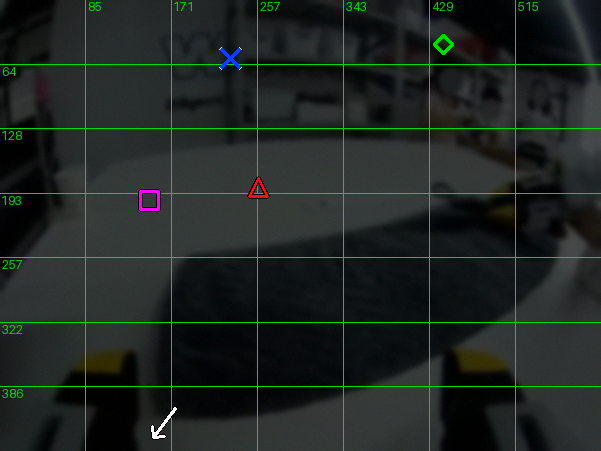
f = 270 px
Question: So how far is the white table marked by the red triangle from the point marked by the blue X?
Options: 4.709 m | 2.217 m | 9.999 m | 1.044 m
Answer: 2.217 m

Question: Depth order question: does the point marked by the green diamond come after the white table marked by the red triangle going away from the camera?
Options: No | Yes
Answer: Yes

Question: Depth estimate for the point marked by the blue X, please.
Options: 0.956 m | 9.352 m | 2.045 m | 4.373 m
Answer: 2.045 m

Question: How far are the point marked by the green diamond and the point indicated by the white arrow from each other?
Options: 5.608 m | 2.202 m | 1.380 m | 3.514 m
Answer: 3.514 m

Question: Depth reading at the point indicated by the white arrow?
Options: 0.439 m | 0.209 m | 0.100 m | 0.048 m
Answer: 0.100 m

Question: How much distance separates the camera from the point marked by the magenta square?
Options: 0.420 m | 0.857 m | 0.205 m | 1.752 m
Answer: 0.420 m

